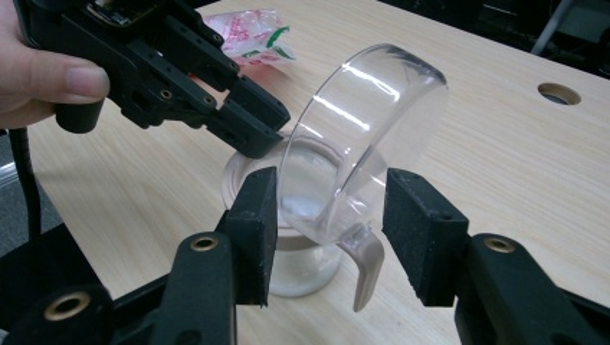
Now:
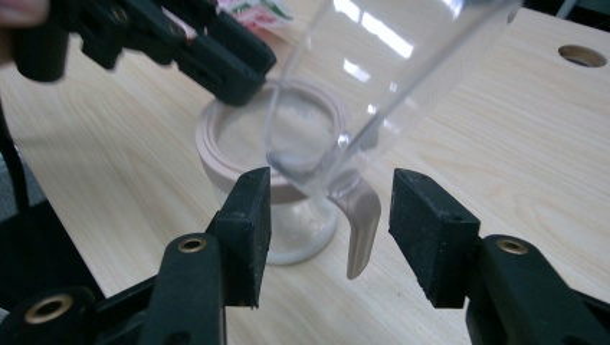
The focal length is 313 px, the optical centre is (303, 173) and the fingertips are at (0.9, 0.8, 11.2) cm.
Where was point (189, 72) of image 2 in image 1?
[217, 133]
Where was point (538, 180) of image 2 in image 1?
[521, 214]
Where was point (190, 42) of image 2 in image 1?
[220, 109]
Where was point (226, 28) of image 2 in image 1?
[246, 90]
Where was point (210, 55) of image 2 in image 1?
[237, 120]
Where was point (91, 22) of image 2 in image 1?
[142, 101]
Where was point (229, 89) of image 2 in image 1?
[251, 146]
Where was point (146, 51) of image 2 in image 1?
[184, 120]
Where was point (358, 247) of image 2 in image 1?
[365, 286]
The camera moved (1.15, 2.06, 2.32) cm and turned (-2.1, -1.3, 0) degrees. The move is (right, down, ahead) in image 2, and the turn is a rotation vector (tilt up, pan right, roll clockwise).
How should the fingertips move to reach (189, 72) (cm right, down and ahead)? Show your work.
In image 1: (217, 133)
Lens distortion: small
Without the rotation = (217, 133) rotated by (2.1, 1.3, 0) degrees = (224, 122)
Shift in y = 122 - 72 = 50 px
Pixels from centre = 122 - 173 = -51 px
Depth = (focal length * move down - pixels from centre * move ahead) / shift = (313 * 2.06 - (-51) * 2.32) / 50 = (644.78 - (-118.32)) / 50 = 763.1 / 50 = 15.3 cm
Right of the camera = (x - centre x) * depth / focal length = (189 - 303) * 15.3 / 313 = -5.6 cm
Down from the camera = (y - centre y) * depth / focal length = (72 - 173) * 15.3 / 313 = -4.9 cm
From the fingertips = (right, down, depth) - fingertips = (-5.6, -4.9, 15.3) - (0.9, 0.8, 11.2) = (-6.5, -5.7, 4.1) cm
Is that point where the fingertips would close? no
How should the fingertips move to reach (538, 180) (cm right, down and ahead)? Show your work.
In image 1: (521, 214)
Lens distortion: small
Without the rotation = (521, 214) rotated by (2.1, 1.3, 0) degrees = (531, 203)
Shift in y = 203 - 180 = 23 px
Pixels from centre = 203 - 173 = 30 px
Depth = (focal length * move down - pixels from centre * move ahead) / shift = (313 * 2.06 - 30 * 2.32) / 23 = (644.78 - 69.6) / 23 = 575.18 / 23 = 25.0 cm
Right of the camera: about 19.0 cm
Down from the camera: about 0.6 cm
From the fingertips = (right, down, depth) - fingertips = (19.0, 0.6, 25.0) - (0.9, 0.8, 11.2) = (18.1, -0.2, 13.8) cm
Is that point where the fingertips would close? no
